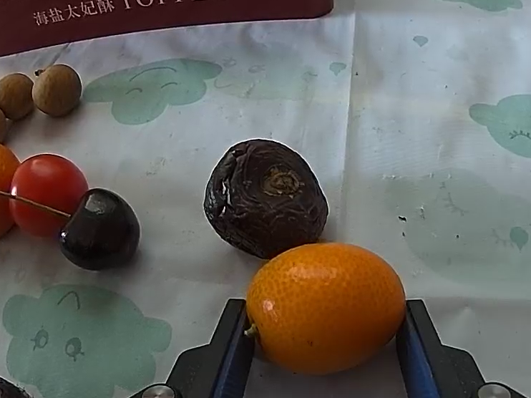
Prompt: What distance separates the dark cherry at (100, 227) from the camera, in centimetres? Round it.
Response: ~13 centimetres

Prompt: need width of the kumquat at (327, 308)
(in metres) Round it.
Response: ~0.04 metres

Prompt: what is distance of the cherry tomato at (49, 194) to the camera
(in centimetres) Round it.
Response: ~13 centimetres

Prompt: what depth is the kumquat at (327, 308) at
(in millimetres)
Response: ~98 millimetres

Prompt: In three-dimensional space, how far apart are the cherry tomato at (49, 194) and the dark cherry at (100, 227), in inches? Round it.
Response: ~1 inch

